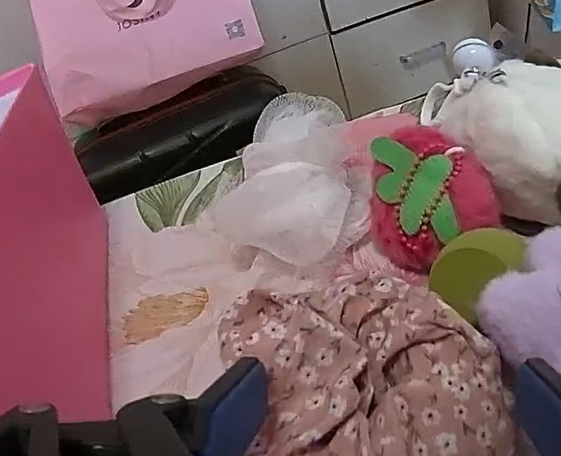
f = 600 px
depth order the spot at pixel <131, 141> vs the floral cloth seen at <371, 400> - farther: spot at pixel <131, 141>
depth of the spot at pixel <251, 32> (meters): 0.824
